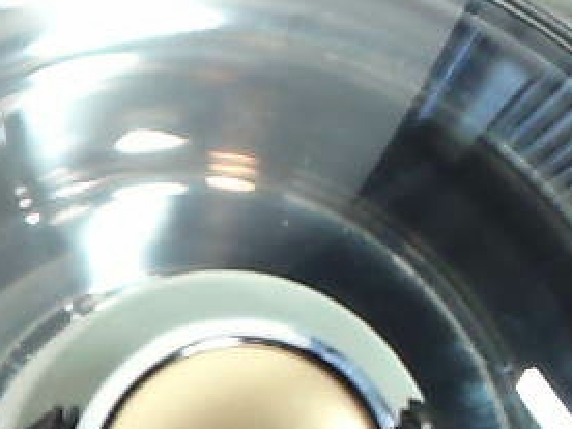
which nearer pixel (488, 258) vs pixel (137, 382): pixel (137, 382)
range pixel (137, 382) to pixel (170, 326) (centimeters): 1.6
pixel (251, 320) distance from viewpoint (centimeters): 14.0
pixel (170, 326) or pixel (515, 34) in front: pixel (170, 326)
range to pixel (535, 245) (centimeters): 20.1
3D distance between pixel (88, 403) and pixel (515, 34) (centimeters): 11.1
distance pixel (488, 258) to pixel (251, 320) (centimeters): 8.0
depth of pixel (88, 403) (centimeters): 14.0
